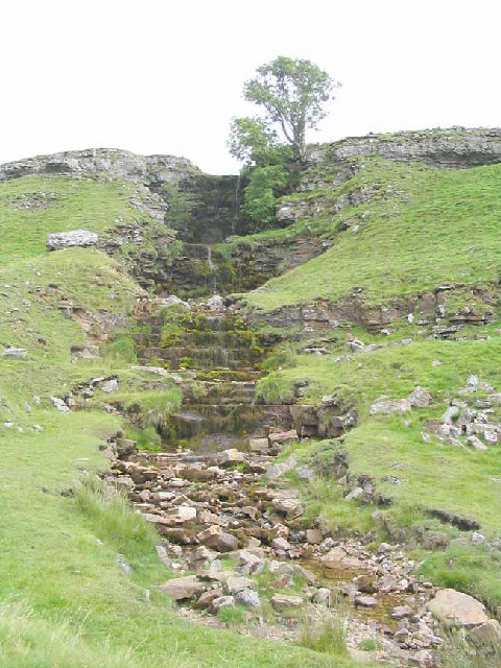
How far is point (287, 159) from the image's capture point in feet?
143

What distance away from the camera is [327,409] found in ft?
52.6

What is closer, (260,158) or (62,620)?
(62,620)

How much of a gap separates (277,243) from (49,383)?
21.3 metres

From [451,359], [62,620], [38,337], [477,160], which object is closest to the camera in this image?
[62,620]

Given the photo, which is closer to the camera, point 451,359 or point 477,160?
point 451,359

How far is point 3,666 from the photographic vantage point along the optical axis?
3.77m

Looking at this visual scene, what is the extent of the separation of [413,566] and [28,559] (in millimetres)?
5216

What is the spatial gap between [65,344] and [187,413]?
660 cm

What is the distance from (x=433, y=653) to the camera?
643cm

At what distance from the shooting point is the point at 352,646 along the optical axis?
647 cm

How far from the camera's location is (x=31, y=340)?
67.4 ft

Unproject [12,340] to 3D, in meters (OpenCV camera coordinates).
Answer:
(-8.08, 0.23, 19.78)

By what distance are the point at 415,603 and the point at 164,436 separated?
10737 millimetres

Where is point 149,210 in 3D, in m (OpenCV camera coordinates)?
(-6.79, -8.34, 39.38)

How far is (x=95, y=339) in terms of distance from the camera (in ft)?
77.2

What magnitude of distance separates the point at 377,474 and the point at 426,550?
2405 mm

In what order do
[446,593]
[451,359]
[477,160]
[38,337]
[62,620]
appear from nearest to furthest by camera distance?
[62,620], [446,593], [451,359], [38,337], [477,160]

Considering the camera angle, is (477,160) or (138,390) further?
(477,160)

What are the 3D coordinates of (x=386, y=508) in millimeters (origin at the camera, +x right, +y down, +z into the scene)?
(2322, 2981, 9961)

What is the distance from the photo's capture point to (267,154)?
136ft

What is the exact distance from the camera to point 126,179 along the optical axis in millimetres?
43031

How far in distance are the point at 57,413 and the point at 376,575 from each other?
1009 centimetres
